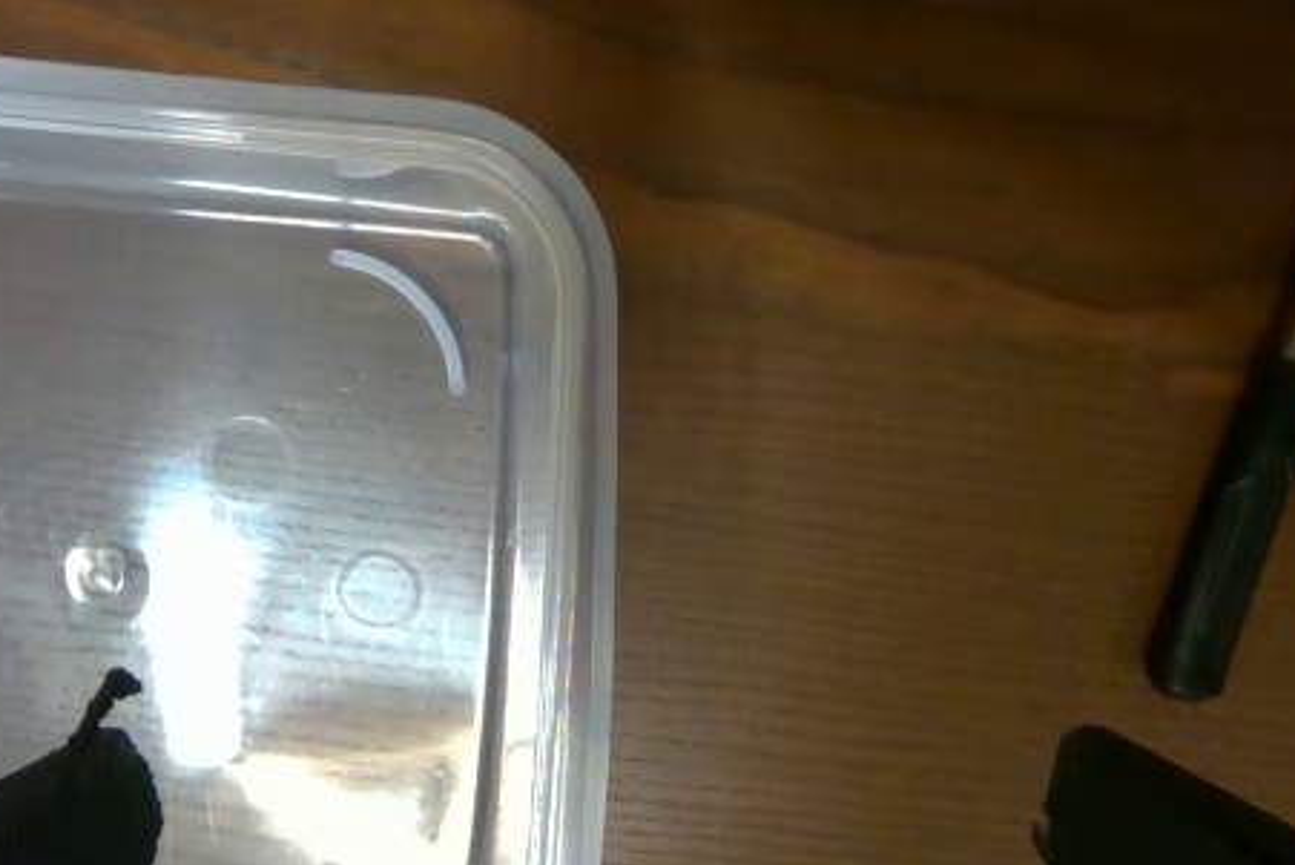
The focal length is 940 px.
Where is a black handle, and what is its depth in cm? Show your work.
Location: (1267, 438)
Endpoints: (1175, 697), (1292, 361)
Apparent size = √((1292 − 1175)² + (697 − 361)²) = 356 px
True size ≈ 8.1 cm
Depth = focal length × true size ÷ apparent size = 940 × 8.1 ÷ 356 = 21.4 cm
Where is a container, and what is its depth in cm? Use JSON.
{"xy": [150, 354], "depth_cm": 19.5}
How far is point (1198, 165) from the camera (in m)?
0.200
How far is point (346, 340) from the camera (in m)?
0.197
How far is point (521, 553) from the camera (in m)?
0.210
